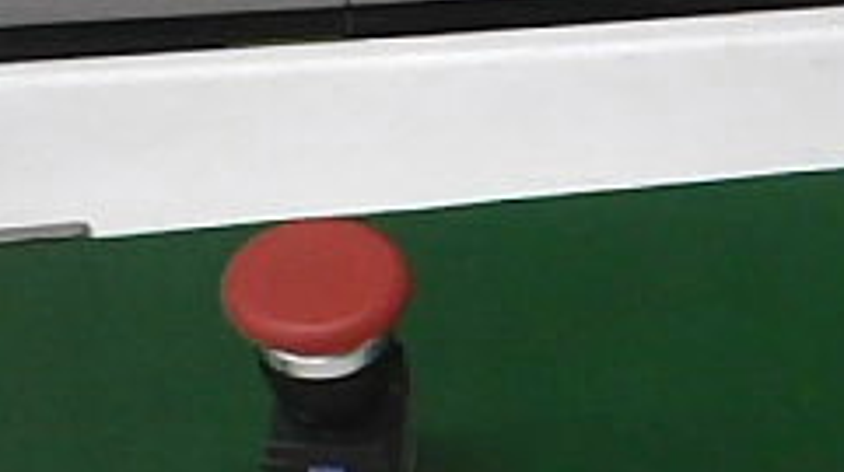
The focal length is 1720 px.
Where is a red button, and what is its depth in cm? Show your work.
Pixel: (313, 284)
Edge pixels: (222, 288), (407, 288)
Size in the image = 407 − 222 = 185 px
Actual size ≈ 3.8 cm
Distance = focal length × actual size ÷ size in the image = 1720 × 3.8 ÷ 185 = 35.3 cm
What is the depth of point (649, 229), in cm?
48.3
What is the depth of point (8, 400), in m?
0.428
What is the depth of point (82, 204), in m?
0.580
